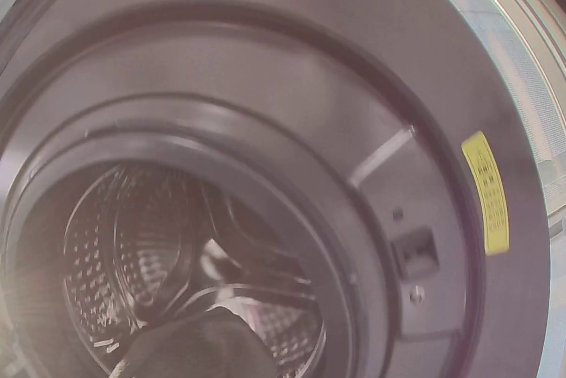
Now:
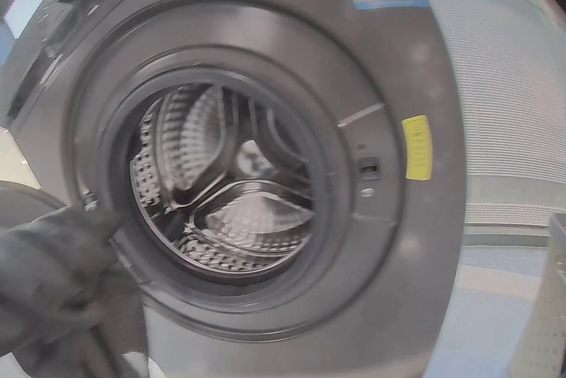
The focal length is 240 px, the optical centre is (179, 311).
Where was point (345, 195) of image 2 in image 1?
[380, 311]
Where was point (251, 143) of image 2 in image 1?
[212, 241]
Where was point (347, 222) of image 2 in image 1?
[387, 354]
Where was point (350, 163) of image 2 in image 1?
[383, 250]
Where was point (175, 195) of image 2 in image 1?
[138, 312]
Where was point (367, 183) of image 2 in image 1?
[416, 279]
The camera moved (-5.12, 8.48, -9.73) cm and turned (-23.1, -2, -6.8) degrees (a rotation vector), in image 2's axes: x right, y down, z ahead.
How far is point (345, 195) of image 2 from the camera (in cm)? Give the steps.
In image 1: (380, 311)
Lens distortion: too large to triangulate
Depth by eye: about 18.9 cm
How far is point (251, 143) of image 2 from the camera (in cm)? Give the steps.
In image 1: (212, 241)
Lens distortion: too large to triangulate
Depth by eye: about 42.0 cm
